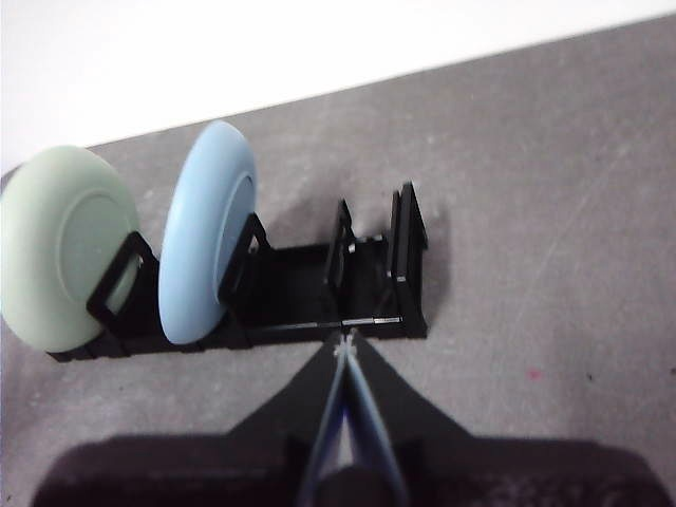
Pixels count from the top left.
The distance from the camera to the surface at (374, 154) comes out to 24.4 inches.
Seen from the camera, the blue plate near (208, 232) lies at a depth of 13.7 inches.
The camera sees the surface at (585, 217) at a depth of 17.4 inches.
